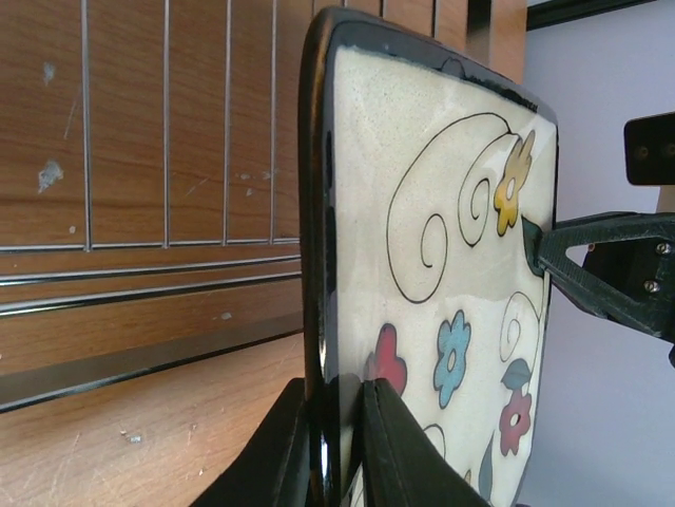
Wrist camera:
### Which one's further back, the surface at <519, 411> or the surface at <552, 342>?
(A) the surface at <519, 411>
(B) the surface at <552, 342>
(B)

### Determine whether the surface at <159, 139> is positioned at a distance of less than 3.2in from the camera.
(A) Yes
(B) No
(B)

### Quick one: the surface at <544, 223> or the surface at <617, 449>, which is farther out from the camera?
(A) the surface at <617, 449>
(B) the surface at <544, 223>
(A)

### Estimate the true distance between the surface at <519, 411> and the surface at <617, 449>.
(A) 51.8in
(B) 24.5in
(B)

